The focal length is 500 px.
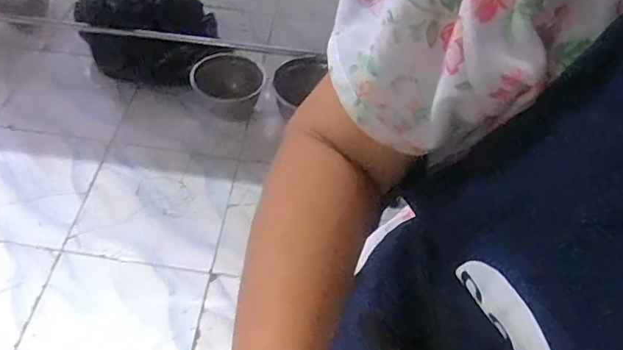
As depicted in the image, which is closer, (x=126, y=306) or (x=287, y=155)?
(x=287, y=155)

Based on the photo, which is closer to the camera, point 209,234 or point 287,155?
point 287,155

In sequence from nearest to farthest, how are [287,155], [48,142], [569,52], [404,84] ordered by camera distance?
1. [569,52]
2. [404,84]
3. [287,155]
4. [48,142]

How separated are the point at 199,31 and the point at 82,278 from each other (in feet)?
3.279

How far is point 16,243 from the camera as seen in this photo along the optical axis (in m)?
1.286

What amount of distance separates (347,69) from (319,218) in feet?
0.247

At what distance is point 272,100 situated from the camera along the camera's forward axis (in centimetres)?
160.1

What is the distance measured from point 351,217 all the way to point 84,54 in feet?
5.745

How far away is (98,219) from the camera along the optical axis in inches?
53.28

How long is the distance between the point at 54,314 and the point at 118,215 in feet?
1.066

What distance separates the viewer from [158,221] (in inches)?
54.52

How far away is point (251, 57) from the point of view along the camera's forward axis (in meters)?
1.672

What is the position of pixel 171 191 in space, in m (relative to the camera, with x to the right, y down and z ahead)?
(-0.415, 0.049, 1.450)

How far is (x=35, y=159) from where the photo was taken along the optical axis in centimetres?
150.7

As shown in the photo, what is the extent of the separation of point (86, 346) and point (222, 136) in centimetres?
72.7

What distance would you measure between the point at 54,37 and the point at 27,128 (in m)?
0.349

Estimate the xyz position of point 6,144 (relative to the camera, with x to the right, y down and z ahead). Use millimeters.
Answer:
(-938, -94, 1478)

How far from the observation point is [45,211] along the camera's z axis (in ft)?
4.458

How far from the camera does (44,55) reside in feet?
5.708

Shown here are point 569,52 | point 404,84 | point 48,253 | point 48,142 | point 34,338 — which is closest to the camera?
point 569,52

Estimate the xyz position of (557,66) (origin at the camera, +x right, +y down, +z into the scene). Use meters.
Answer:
(0.091, -0.040, 0.202)

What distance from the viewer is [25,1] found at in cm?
192.2

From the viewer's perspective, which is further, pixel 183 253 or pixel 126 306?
pixel 183 253
